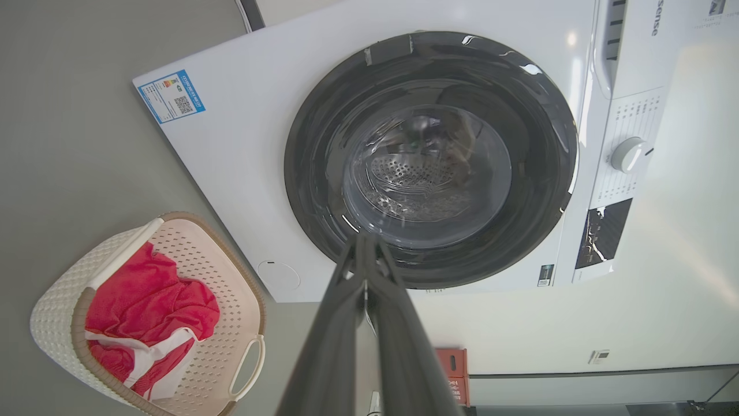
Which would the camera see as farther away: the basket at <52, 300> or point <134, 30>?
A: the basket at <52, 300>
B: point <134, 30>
B
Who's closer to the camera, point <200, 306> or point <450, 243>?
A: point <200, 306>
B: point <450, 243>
A
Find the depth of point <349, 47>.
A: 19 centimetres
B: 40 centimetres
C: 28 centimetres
B
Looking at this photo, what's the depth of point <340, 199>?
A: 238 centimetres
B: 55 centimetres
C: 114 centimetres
B
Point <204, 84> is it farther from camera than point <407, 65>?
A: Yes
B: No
A
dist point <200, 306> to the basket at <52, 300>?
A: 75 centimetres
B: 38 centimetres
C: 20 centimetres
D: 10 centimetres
C
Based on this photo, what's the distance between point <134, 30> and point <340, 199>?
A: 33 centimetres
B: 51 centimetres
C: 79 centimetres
B
